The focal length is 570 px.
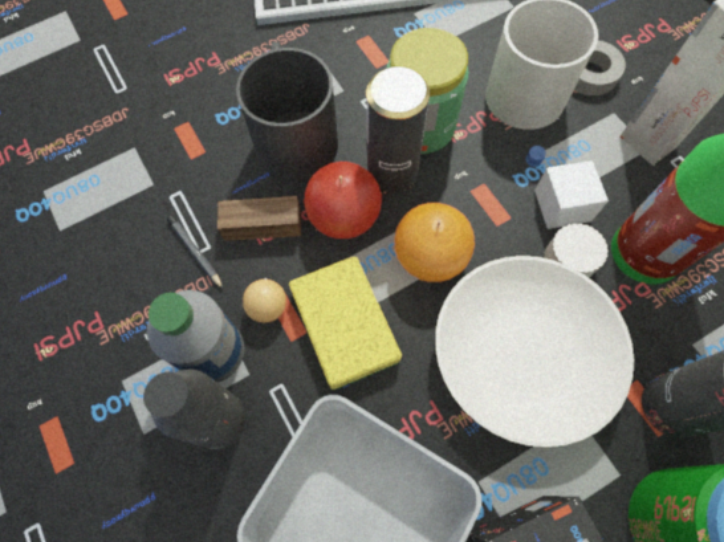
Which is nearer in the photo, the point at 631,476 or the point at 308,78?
the point at 631,476

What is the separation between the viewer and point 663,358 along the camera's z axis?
1.714 ft

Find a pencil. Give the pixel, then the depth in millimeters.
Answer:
(194, 249), 558 millimeters

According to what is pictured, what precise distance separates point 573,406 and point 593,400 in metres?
0.017

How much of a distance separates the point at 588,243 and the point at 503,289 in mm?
88

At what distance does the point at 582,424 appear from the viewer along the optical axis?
0.477 meters

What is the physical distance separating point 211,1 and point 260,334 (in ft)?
1.416

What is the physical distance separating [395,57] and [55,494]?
19.30 inches

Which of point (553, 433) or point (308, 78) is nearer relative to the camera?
point (553, 433)

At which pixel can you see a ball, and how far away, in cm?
[264, 301], 50.6 cm

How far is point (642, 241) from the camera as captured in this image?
0.505 metres

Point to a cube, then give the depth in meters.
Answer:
(570, 194), 0.534 meters

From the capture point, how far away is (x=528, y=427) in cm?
48.4

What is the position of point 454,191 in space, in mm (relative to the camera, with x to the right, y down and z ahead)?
(95, -82, 587)

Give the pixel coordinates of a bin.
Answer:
[358, 504]

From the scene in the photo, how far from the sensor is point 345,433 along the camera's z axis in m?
0.498

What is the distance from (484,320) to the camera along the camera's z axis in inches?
20.97

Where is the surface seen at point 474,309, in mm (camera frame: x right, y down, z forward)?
(103, 36, 528)

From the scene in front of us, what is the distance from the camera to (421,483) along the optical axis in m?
0.483

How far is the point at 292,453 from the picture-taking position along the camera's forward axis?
456mm
